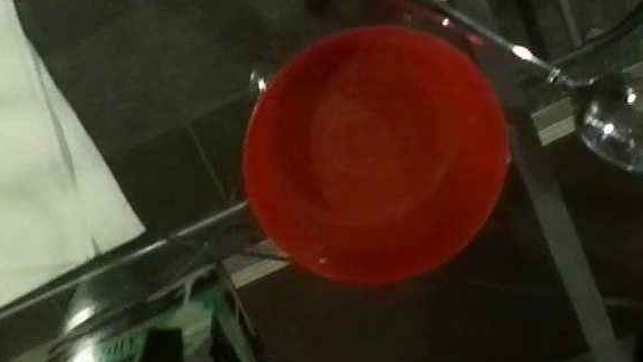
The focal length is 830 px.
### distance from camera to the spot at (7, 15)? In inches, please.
15.0 inches.

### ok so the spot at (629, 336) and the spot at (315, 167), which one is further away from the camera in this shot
The spot at (629, 336).

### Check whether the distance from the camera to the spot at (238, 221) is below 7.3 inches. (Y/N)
N.

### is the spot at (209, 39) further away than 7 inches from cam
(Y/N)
Y.

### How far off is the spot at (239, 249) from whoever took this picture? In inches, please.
17.0 inches.

